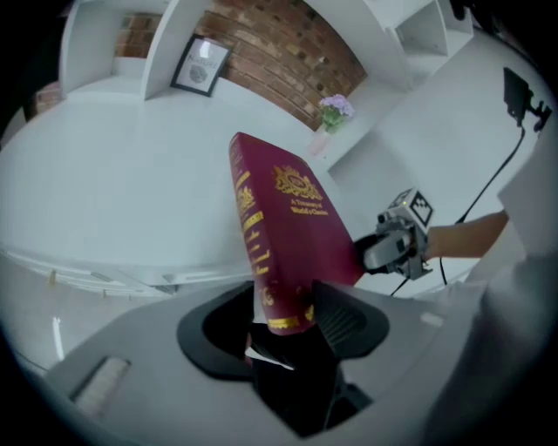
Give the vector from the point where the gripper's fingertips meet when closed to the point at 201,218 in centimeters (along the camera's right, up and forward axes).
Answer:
(-10.0, 5.5, 2.8)

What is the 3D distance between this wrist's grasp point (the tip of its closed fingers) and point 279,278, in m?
0.017

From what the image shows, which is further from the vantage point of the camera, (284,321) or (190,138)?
(190,138)

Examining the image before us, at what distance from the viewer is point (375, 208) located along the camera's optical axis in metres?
0.558

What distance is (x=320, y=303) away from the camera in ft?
0.276

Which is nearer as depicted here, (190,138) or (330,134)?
(190,138)

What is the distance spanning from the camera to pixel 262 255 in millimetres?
104

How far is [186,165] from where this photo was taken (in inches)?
6.15

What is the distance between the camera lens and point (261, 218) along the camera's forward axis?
11.2 cm

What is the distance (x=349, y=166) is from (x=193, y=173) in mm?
718

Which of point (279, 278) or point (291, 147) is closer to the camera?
point (279, 278)

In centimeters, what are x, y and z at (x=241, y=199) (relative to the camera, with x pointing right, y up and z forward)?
(-3.8, 1.9, 12.1)

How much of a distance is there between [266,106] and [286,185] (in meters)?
0.539

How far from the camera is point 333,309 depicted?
67 millimetres

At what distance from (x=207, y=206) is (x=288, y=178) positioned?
0.104 metres

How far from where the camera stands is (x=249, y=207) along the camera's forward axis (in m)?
0.117

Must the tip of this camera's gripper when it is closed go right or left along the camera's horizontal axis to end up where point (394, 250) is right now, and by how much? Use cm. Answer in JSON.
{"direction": "right", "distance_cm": 16.2}

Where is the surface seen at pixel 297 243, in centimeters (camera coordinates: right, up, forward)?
(1.5, -2.2, 11.8)

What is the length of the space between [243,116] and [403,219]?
558 millimetres

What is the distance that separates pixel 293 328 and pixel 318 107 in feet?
2.831

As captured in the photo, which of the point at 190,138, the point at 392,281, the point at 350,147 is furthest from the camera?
the point at 350,147

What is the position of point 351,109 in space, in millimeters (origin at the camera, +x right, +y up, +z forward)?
(299, 473, 423)

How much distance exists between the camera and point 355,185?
24.46 inches

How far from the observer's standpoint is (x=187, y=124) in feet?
0.666

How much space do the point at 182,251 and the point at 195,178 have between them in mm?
98

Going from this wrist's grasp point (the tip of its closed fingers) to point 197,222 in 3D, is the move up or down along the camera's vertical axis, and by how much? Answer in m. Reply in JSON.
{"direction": "up", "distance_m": 0.050}

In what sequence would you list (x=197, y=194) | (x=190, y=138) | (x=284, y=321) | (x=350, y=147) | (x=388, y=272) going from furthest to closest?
(x=350, y=147) → (x=388, y=272) → (x=190, y=138) → (x=197, y=194) → (x=284, y=321)
